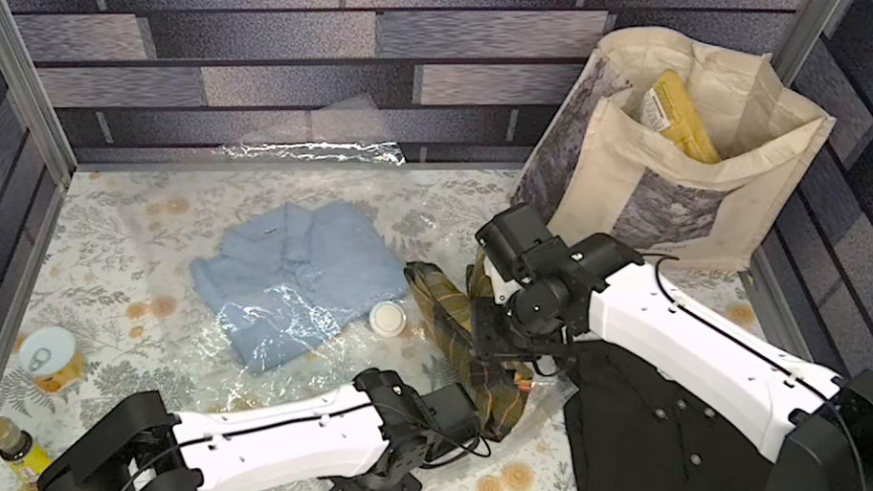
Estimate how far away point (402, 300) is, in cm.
103.0
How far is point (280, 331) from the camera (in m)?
1.006
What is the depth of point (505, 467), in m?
0.896
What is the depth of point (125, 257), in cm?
111.5
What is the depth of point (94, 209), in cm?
117.8
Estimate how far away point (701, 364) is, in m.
0.516
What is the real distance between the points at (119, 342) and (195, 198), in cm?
29.1
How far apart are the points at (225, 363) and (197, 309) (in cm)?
10.8
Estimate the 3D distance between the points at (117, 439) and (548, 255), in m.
0.421
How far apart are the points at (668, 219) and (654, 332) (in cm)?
44.7
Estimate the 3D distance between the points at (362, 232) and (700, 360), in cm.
65.0
